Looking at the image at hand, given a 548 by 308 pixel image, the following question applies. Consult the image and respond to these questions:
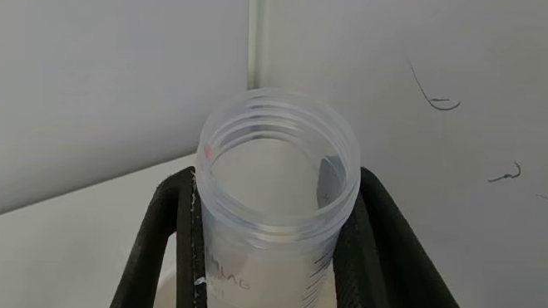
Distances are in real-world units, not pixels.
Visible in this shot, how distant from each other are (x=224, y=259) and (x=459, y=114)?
0.128 m

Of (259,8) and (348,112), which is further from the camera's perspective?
(259,8)

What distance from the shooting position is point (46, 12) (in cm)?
25.4

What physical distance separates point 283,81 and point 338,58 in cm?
6.7

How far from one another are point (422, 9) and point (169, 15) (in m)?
0.137

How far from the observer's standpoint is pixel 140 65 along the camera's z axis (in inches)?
11.77

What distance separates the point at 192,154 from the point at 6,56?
0.125 metres

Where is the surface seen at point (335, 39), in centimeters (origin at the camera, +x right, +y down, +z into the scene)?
(2.8, -5.4, 27.0)

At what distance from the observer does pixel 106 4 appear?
268 mm

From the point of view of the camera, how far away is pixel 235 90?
13.69 inches

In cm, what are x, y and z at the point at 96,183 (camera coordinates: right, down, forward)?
(-11.2, 1.9, 33.3)

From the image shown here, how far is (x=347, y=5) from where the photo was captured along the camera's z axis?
251 millimetres

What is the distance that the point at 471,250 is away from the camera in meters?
0.224

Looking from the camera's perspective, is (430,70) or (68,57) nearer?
(430,70)

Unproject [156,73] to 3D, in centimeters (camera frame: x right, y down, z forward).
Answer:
(-6.7, -4.5, 30.9)

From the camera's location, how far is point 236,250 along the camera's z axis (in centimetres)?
11.1

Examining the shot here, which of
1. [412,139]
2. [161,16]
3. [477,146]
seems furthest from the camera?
[161,16]

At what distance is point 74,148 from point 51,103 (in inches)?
1.36

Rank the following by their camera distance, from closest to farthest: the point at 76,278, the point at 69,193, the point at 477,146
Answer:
the point at 477,146 < the point at 76,278 < the point at 69,193

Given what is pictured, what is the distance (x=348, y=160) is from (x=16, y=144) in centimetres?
23.3

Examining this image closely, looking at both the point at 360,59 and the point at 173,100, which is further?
the point at 173,100

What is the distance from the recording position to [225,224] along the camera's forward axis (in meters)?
0.107

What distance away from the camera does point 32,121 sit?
285 millimetres
